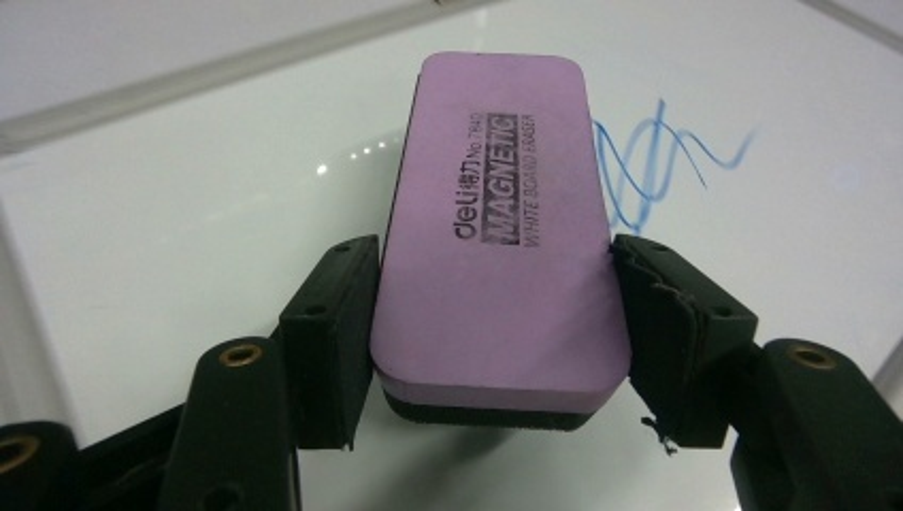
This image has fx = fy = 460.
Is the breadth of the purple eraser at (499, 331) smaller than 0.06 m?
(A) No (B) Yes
B

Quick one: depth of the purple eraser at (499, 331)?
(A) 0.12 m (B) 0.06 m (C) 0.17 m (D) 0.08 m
D

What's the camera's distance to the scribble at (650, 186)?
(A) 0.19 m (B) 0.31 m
A

